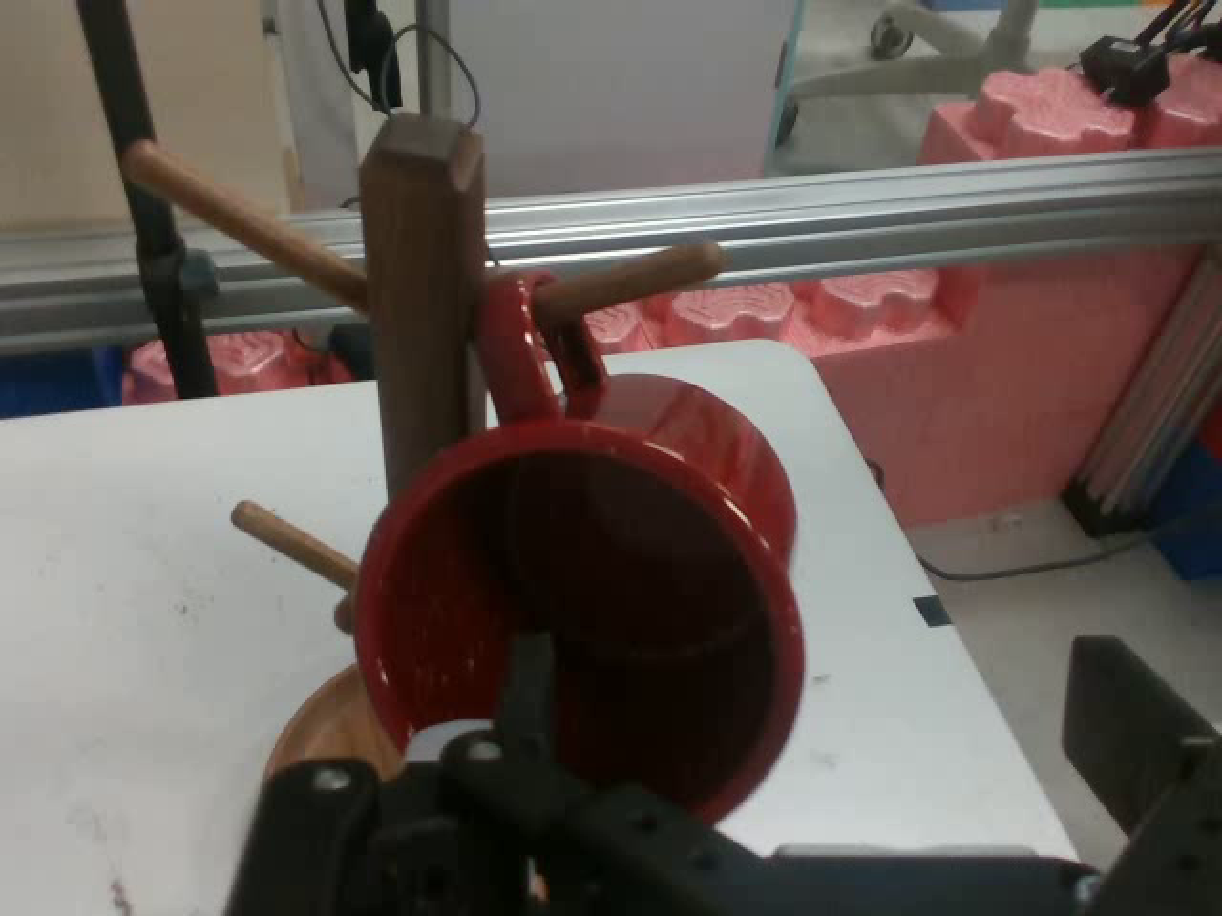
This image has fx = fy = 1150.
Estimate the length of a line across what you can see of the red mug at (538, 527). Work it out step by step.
Real size ≈ 8.5 cm
Endpoints: (401, 494), (791, 588)
Size in the image = sqrt((791 - 401)^2 + (588 - 494)^2) = 401 px
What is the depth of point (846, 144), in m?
2.015
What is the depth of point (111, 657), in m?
0.519
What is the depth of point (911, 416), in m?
1.222
